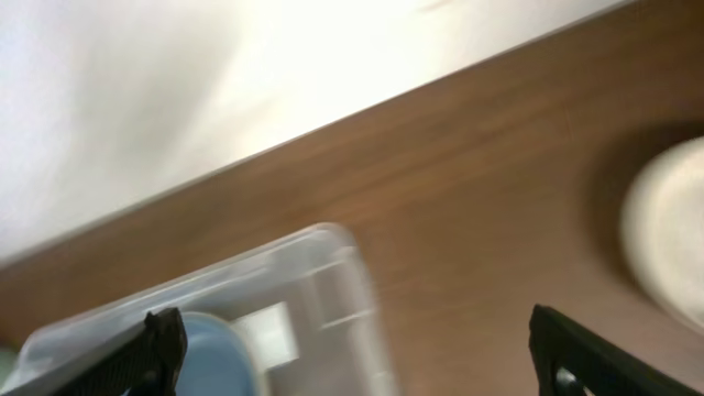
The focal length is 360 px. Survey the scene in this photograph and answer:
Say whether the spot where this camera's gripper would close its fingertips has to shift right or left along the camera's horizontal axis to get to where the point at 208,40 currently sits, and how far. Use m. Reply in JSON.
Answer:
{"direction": "left", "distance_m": 0.125}

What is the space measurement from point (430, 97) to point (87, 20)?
14.59 inches

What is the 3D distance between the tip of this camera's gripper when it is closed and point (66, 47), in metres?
0.335

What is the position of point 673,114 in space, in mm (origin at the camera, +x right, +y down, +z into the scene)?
(361, -91, 393)

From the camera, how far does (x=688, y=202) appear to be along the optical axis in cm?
36.9

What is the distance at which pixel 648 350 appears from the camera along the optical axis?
350mm

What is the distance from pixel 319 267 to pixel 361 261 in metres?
0.055

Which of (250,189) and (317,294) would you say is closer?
(317,294)

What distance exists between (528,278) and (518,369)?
0.313 ft

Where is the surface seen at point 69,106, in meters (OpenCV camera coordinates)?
(-0.272, -0.088, 0.344)

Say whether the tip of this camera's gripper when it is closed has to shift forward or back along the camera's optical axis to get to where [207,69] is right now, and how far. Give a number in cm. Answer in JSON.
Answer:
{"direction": "forward", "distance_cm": 25.4}

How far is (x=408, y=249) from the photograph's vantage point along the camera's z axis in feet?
1.430

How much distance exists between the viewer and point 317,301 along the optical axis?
448mm

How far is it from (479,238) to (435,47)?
0.227m

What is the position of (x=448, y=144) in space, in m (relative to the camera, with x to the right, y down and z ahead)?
(0.126, -0.066, 0.454)

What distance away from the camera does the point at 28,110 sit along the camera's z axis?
0.335 m

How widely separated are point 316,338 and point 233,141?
27.7 centimetres

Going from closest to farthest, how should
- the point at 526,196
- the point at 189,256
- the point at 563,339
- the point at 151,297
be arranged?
the point at 563,339 < the point at 151,297 < the point at 526,196 < the point at 189,256

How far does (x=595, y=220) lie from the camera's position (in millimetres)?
389

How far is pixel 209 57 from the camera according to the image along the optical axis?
334 millimetres

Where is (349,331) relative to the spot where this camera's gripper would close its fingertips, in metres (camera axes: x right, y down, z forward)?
(0.001, 0.128, 0.335)

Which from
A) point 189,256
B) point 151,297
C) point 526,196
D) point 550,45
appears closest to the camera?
point 151,297

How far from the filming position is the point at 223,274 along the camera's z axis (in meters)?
0.350

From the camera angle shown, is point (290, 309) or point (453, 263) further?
point (290, 309)

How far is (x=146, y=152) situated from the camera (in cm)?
45.1

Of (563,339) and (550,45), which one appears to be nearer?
(563,339)

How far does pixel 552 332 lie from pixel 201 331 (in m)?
0.451
